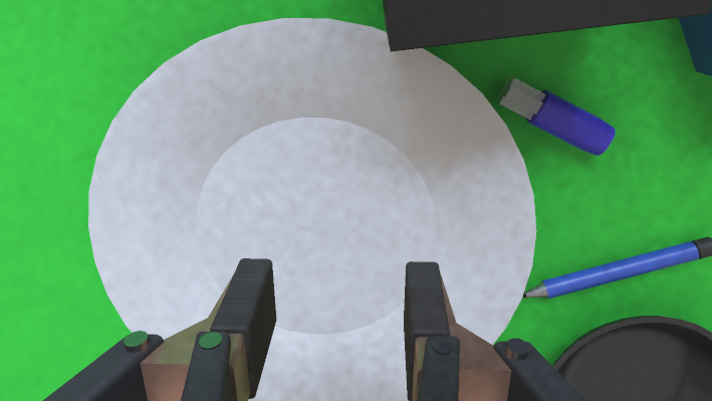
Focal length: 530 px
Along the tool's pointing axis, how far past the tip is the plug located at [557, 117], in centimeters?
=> 9 centimeters along the approach axis.
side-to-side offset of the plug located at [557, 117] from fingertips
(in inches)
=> About 3 inches right.
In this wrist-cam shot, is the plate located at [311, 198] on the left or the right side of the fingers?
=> Looks like left.
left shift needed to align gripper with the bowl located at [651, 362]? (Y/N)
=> N
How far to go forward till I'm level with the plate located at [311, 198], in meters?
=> Close to 0.09 meters.
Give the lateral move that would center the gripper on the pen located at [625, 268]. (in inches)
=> 5 inches right or so.
